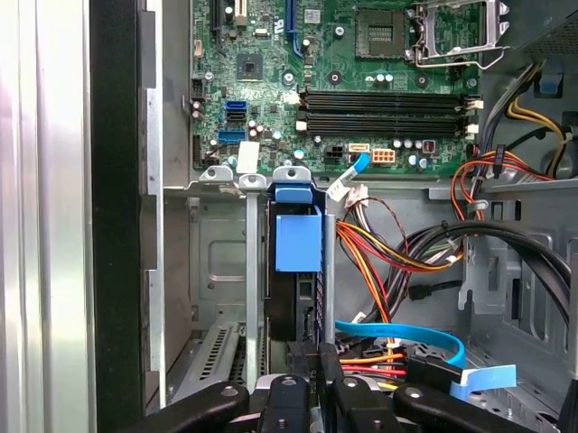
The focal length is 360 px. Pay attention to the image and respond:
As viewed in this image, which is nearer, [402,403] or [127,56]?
[402,403]

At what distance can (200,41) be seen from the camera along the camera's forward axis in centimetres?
29.2

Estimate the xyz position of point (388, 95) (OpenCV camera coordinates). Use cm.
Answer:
(8.4, -10.6, 29.8)

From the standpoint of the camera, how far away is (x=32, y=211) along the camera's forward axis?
0.313 meters

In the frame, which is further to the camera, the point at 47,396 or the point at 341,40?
the point at 47,396

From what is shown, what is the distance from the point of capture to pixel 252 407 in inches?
4.23

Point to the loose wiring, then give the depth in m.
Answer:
[397,262], 0.253 m

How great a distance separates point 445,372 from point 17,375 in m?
0.370

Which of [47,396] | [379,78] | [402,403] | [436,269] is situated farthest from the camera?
[47,396]

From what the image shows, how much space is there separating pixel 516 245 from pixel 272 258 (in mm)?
177

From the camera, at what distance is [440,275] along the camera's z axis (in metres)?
0.325

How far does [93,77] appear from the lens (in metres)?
0.142

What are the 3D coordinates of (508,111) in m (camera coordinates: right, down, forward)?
(0.178, -0.089, 0.286)

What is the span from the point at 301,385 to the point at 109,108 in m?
0.127

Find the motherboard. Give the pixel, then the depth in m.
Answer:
(298, 54), 0.292 m

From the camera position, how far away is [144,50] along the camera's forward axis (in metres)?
0.147

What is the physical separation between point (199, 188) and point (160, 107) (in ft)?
0.154

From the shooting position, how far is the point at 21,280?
0.315m

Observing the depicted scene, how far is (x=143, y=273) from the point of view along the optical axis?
0.490 ft
